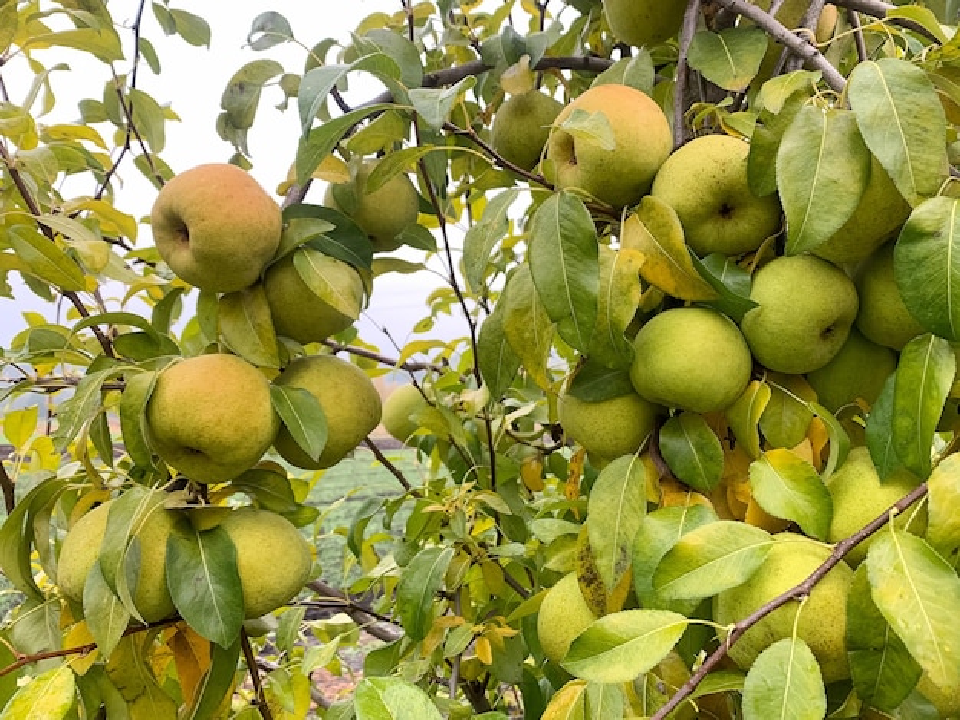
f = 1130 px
From where the camera stands, is the ripe pear seen at (782, 619) or the yellow pear seen at (210, 417) closer?

The ripe pear.

whether point (704, 152) is farther from the viewer than point (940, 581)

Yes.

For the log: distance between the ripe pear seen at (782, 619) and the green leaf seen at (566, 265)?

22.0cm.

How far from the camera would you say point (709, 391) is?

65.6cm.

Please tell me the depth of the green leaf seen at (566, 265) as seen from the camera.

63.3cm.

Depth estimate for point (667, 386), please.

66.0cm.

